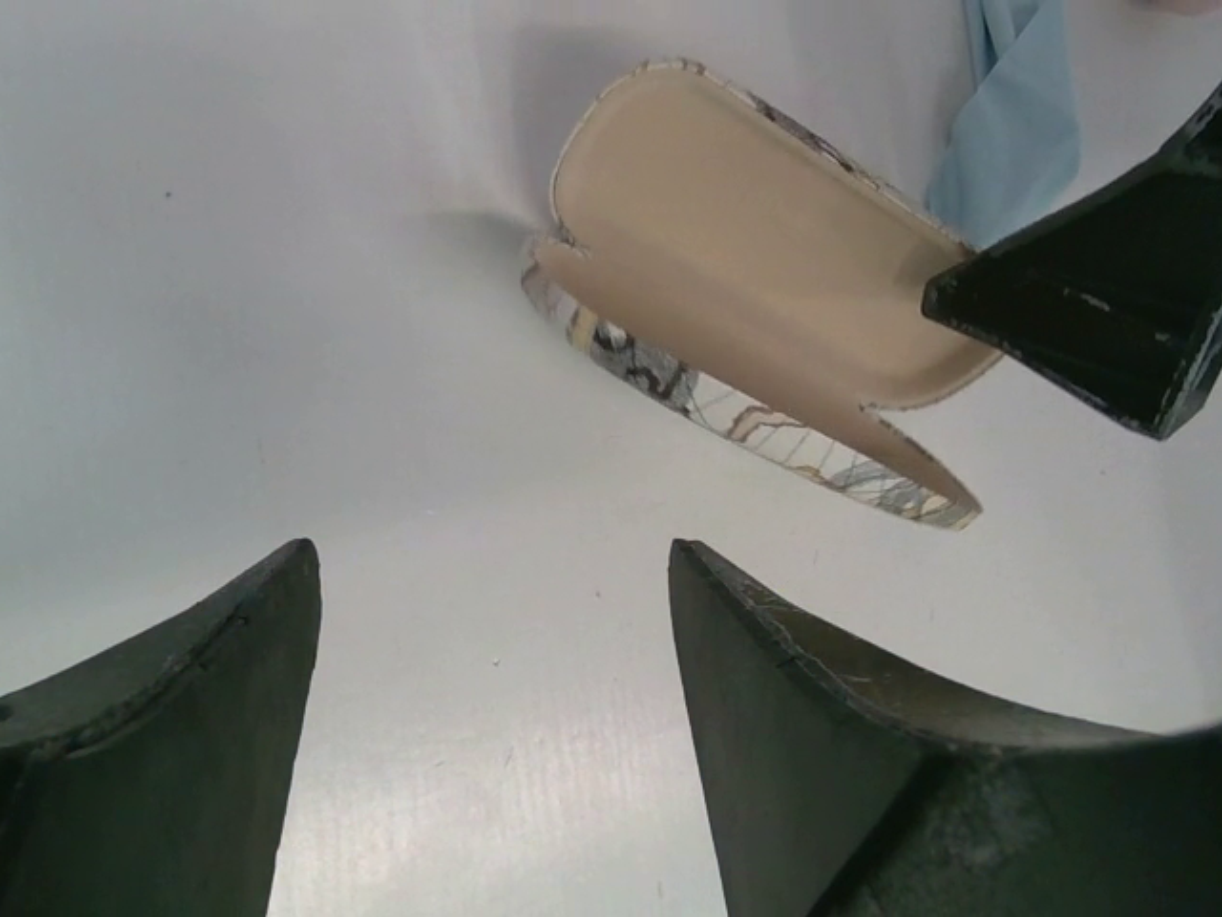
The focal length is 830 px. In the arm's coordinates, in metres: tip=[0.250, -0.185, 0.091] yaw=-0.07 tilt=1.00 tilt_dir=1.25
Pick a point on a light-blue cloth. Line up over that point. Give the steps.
Light-blue cloth: pixel (1007, 170)
Spot straight below the gripper: (386, 548)
Gap right in the image ≈ 0.223 m
Gap up in the image ≈ 0.133 m
Image right, in the arm's axes = (cos(yaw), sin(yaw)) = (cos(-0.07), sin(-0.07)) = (0.998, -0.070)
Image up, in the arm's axes = (-sin(yaw), cos(yaw)) = (0.070, 0.998)
Move = gap right × image right + gap up × image up = 0.223 × (0.998, -0.070) + 0.133 × (0.070, 0.998) = (0.232, 0.117) m
Target = tip + move = (0.250, -0.185) + (0.232, 0.117) = (0.482, -0.068) m
Distance to move = √(0.232² + 0.117²) = 0.260 m
Lined up before the move (within 0.02 m)? 0.260 ≥ 0.02, so no
